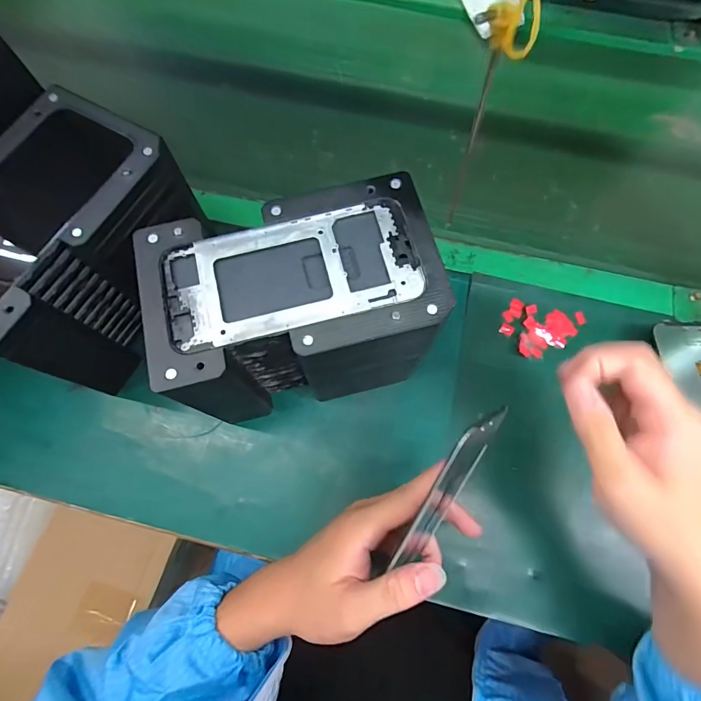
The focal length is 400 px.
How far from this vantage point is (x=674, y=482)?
0.726ft

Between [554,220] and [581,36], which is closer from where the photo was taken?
[554,220]

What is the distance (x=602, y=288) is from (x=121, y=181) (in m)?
0.447

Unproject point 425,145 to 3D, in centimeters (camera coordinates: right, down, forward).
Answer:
(9.1, -25.1, 49.4)

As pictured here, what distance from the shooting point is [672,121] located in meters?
0.498

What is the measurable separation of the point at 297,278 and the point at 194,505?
230mm

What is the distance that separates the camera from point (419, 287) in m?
0.255

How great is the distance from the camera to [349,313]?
0.249 meters

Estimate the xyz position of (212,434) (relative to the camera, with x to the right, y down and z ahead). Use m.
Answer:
(-0.128, 0.079, 0.376)

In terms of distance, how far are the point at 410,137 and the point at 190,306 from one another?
377 millimetres

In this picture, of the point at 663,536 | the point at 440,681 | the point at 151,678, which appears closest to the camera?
the point at 663,536

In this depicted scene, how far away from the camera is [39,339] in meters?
0.292

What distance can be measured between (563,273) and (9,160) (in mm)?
503

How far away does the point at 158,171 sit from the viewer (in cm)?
30.2

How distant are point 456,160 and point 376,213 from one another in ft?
0.931

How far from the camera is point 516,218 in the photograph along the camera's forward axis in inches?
18.39

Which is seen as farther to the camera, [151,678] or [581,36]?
[581,36]

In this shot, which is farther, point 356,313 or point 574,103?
point 574,103

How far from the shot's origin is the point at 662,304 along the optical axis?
1.349 feet

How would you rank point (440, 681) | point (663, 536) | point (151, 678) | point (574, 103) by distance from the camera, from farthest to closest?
1. point (574, 103)
2. point (440, 681)
3. point (151, 678)
4. point (663, 536)

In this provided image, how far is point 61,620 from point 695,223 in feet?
2.851

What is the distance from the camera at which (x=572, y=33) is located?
555 mm

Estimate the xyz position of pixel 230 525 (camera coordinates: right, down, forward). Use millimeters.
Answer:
(-104, 152, 352)
